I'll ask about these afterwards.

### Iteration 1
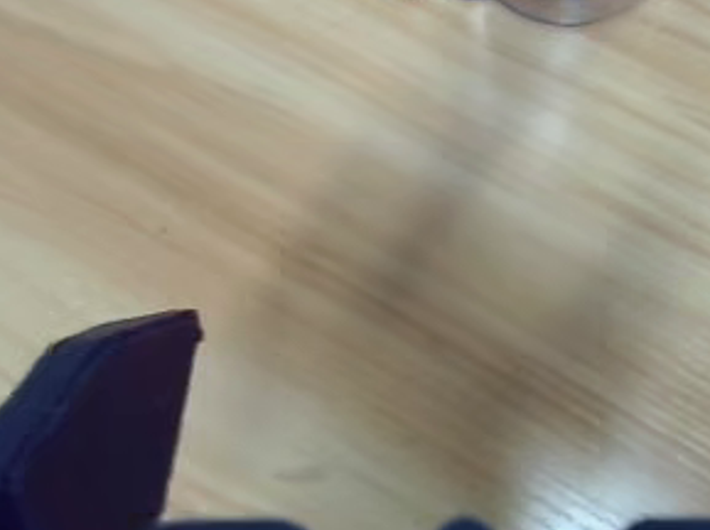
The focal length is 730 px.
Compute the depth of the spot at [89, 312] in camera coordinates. Roughly 248 millimeters.

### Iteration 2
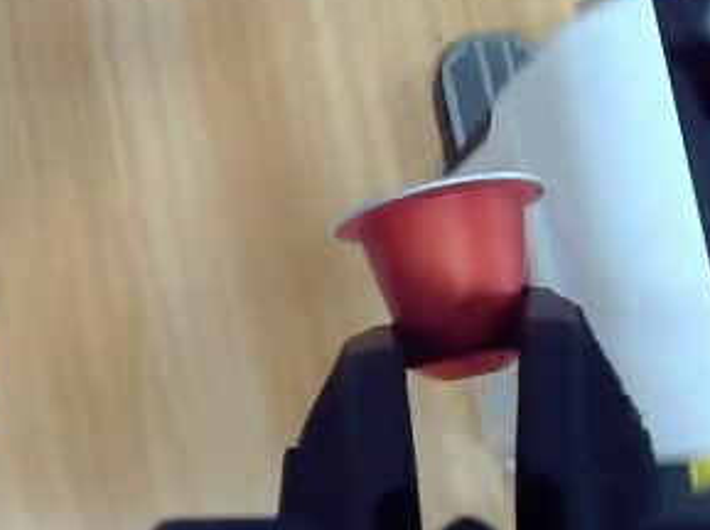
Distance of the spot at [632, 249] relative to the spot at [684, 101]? Roughly 62 millimeters.
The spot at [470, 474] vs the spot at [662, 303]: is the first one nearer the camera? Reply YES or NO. NO.
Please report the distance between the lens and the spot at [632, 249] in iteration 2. Roughly 298 millimeters.

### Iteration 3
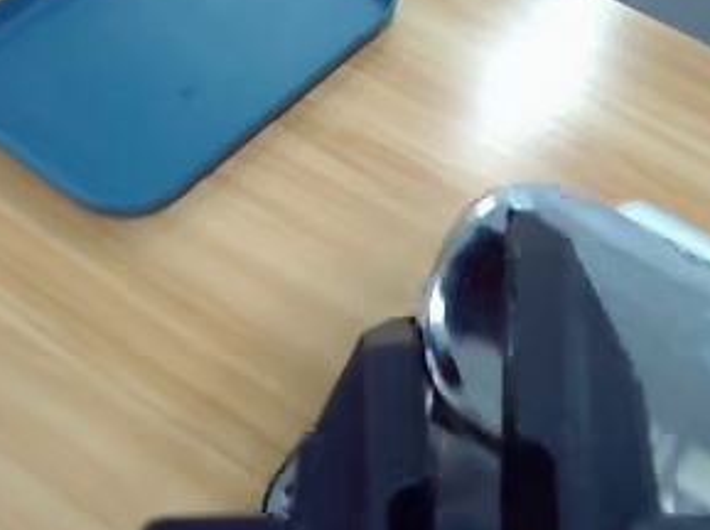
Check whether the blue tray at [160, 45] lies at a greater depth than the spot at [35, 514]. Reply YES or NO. YES.

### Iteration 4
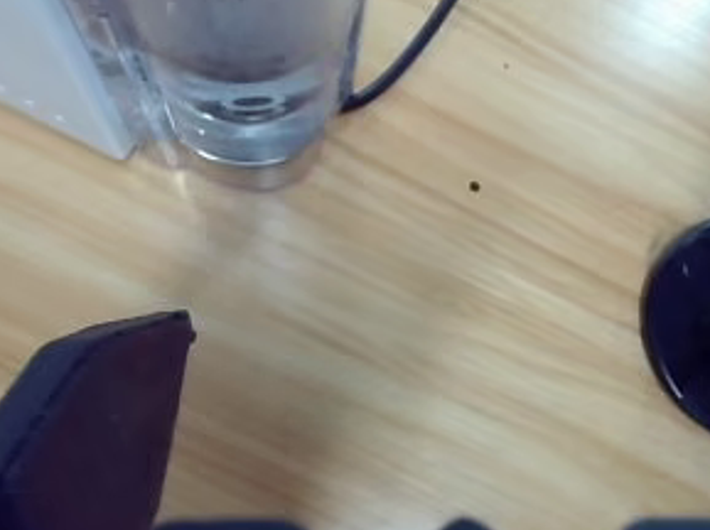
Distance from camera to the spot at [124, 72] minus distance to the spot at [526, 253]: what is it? Roughly -75 millimeters.
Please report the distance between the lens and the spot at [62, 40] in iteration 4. Roughly 240 millimeters.
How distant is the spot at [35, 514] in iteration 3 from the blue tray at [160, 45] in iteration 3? Roughly 265 millimeters.
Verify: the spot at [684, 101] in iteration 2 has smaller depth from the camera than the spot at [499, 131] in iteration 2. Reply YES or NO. YES.
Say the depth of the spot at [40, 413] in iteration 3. Roughly 333 millimeters.
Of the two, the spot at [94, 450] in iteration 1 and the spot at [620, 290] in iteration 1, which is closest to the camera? The spot at [94, 450] in iteration 1.
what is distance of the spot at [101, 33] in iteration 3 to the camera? Roughly 455 millimeters.
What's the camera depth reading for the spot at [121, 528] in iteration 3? Roughly 304 millimeters.
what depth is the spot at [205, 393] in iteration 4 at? Roughly 303 millimeters.
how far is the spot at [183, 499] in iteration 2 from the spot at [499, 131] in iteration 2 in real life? Roughly 271 millimeters.
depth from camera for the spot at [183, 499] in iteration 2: Roughly 422 millimeters.
